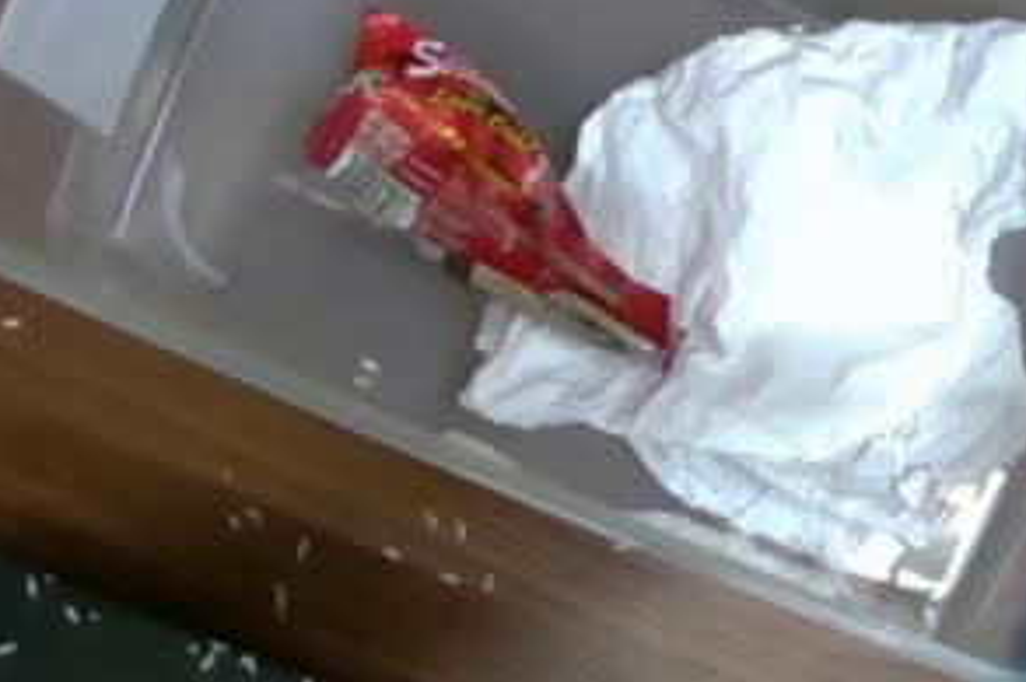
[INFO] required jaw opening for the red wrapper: 42mm
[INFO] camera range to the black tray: 358mm
